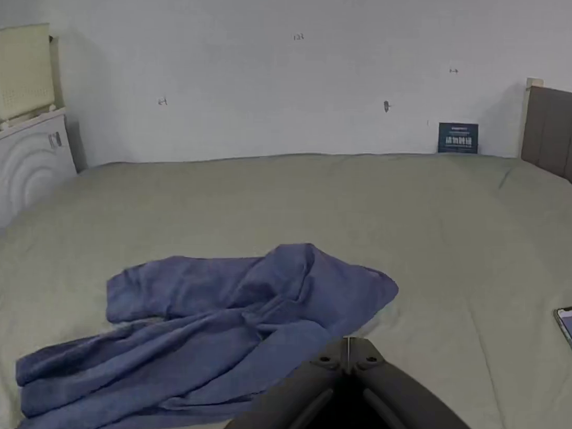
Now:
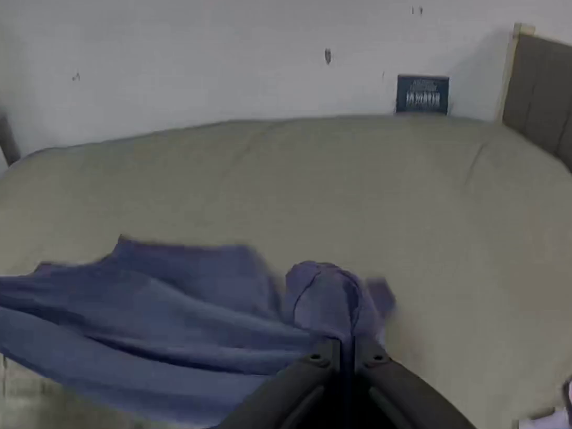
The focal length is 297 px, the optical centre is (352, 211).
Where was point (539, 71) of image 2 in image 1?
[547, 114]
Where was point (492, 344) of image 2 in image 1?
[529, 269]
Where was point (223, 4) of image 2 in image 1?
[304, 57]
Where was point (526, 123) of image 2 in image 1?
[539, 157]
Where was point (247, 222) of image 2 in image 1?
[352, 210]
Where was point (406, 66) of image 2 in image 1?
[445, 115]
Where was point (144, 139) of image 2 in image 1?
[229, 160]
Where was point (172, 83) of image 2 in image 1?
[255, 117]
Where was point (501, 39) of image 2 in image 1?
[518, 91]
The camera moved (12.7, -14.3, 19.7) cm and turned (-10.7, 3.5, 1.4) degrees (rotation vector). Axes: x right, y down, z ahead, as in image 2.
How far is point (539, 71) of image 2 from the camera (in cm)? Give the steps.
Match in image 1: (547, 114)
Lens distortion: too large to triangulate
Estimated depth: about 64.7 cm
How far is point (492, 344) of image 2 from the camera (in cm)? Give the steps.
Match in image 1: (529, 269)
Lens distortion: too large to triangulate
Estimated depth: about 29.0 cm
